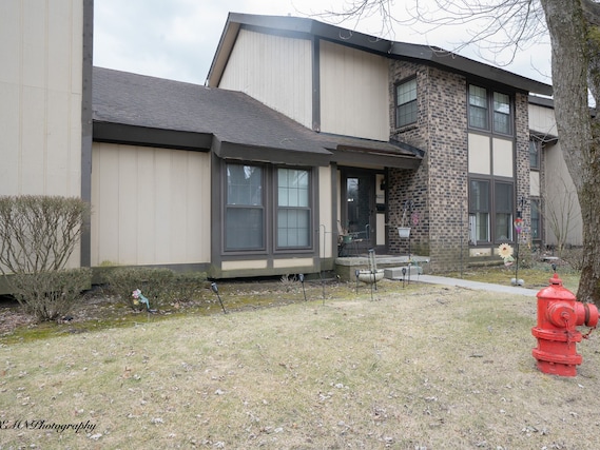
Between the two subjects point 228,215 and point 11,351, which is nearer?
point 11,351

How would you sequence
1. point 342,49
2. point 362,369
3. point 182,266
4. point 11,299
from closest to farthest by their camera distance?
point 362,369 → point 11,299 → point 182,266 → point 342,49

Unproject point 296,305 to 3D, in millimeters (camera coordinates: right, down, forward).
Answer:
(-45, 1233, 6207)

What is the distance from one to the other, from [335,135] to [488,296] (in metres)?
5.95

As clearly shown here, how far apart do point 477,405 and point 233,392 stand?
5.88 feet

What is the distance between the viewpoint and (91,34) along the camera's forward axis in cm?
658

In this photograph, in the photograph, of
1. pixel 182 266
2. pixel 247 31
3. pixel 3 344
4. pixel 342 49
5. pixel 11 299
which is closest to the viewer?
pixel 3 344

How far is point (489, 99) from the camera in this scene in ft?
38.1

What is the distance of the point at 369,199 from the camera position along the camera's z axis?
11.2m

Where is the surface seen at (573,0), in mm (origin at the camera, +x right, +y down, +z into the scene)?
(3333, -2740, 4827)

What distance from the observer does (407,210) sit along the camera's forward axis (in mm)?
10844

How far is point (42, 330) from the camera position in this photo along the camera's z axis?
490 centimetres

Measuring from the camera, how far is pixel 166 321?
16.9 ft

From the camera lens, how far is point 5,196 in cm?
565

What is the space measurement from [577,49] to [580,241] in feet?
48.2

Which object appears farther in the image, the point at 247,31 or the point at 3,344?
the point at 247,31

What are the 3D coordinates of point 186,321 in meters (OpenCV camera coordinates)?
(-1.41, 1.21, 5.06)

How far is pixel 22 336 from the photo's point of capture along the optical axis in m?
4.63

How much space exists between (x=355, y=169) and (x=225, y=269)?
4.94m

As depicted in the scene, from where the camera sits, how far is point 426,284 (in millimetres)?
8297

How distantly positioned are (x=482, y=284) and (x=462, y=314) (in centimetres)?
328

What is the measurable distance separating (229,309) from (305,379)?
3.04m

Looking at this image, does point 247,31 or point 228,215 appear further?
point 247,31
